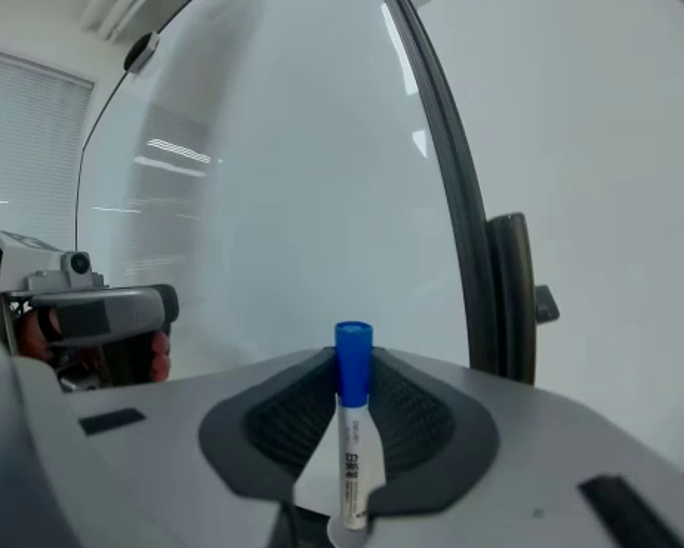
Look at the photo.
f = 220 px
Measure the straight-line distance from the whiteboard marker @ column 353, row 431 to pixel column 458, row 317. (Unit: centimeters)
9.1cm
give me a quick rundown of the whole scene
A gripper with dark ribbed jaws holds a white marker with a blue cap upright in front of a large, glossy whiteboard. At the left, a hand is on another grey device with a small camera on top, and there's a window with closed blinds behind it. The walls are white, and ceiling lights reflect off the board.
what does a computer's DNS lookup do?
It translates a domain name into an IP address the computer can connect to.
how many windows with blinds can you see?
There is one window with blinds, at the left edge.
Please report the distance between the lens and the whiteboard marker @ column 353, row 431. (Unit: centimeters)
11.4cm
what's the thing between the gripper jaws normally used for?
Writing on a whiteboard
